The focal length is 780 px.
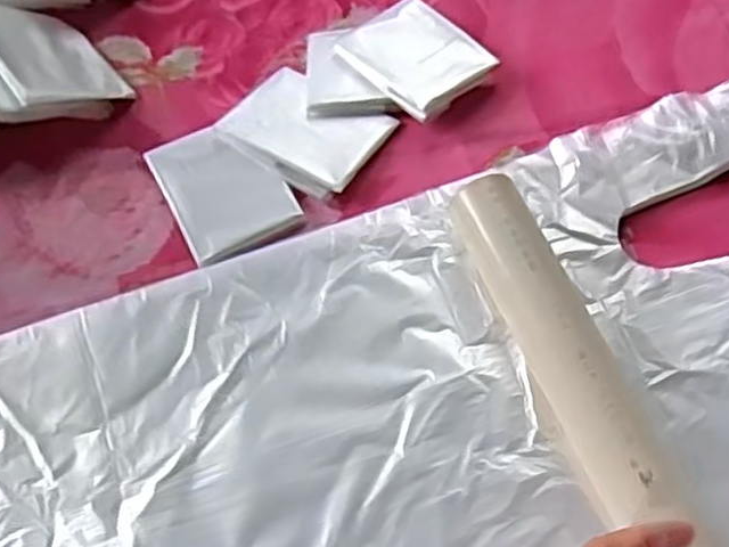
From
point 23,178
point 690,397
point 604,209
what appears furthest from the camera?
point 23,178

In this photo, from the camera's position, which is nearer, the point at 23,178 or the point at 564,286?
the point at 564,286

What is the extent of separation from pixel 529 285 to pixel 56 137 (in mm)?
302

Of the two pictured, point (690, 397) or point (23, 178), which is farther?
point (23, 178)

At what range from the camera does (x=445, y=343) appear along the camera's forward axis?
41.1 cm

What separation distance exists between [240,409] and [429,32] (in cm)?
25.1

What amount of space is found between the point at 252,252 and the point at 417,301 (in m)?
0.096

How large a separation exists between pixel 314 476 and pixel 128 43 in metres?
0.307

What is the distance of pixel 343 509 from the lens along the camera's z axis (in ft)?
1.263

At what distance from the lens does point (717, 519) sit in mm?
340

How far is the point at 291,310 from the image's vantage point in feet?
1.431

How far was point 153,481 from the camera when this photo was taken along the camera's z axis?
0.410 metres

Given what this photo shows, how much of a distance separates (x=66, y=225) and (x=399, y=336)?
204mm

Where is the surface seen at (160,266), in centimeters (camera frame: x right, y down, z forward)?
(-10.6, -0.2, 47.2)

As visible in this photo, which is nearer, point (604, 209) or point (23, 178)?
point (604, 209)

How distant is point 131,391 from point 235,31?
24.0 centimetres

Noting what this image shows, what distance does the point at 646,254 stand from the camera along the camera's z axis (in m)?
0.412

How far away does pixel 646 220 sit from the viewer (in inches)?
16.63

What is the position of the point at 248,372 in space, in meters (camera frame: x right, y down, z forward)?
(-0.056, 0.053, 0.428)

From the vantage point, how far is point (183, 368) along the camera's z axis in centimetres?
43.4

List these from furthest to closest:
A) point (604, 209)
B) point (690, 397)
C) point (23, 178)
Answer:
point (23, 178)
point (604, 209)
point (690, 397)

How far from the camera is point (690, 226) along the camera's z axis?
41.6cm

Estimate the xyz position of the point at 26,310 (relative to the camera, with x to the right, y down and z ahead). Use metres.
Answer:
(-0.174, 0.023, 0.475)
